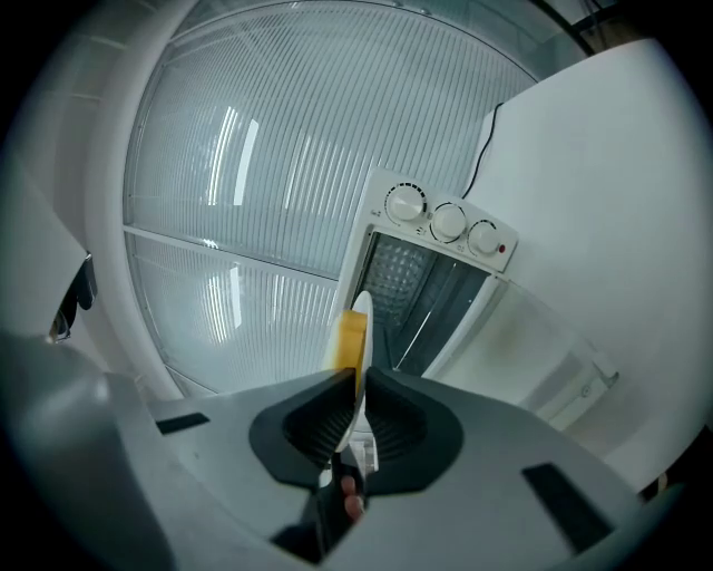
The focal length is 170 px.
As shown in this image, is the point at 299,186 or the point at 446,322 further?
the point at 299,186

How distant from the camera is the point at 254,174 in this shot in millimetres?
409

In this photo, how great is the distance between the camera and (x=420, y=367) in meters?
0.362

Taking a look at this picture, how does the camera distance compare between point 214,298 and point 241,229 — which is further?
point 214,298

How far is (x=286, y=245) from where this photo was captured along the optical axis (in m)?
0.497

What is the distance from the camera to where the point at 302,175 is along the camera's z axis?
41.8cm

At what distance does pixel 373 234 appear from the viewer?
0.742ft

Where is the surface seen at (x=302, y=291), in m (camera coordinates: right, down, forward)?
(-0.193, 0.027, 0.555)

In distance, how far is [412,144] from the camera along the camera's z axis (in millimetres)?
377

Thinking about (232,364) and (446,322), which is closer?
(446,322)

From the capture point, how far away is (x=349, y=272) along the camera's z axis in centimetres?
23.4

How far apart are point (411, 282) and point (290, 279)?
0.391m

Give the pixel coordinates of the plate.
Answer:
(363, 313)

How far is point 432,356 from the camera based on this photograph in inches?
13.29

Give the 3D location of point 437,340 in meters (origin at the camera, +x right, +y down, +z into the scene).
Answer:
(0.169, 0.124, 0.337)

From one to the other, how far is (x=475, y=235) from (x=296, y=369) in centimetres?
83.1

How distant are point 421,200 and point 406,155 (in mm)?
336

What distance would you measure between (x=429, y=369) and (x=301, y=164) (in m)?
0.622
